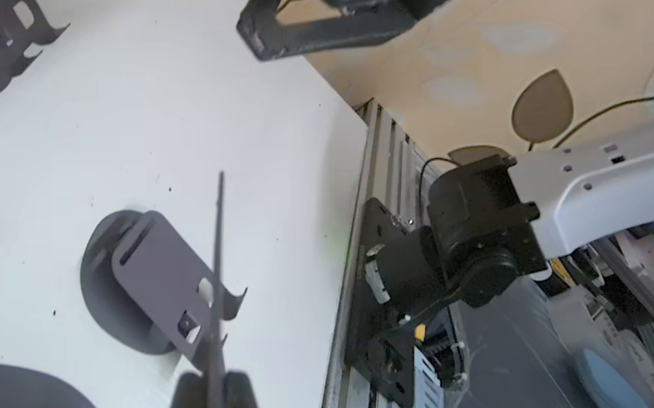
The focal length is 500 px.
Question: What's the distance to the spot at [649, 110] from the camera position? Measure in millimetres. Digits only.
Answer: 713

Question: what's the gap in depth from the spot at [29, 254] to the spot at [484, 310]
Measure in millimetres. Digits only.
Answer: 408

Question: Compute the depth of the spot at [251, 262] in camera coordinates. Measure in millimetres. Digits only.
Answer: 392

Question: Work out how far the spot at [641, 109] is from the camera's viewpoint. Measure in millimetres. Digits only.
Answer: 713

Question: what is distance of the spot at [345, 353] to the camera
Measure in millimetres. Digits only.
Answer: 428

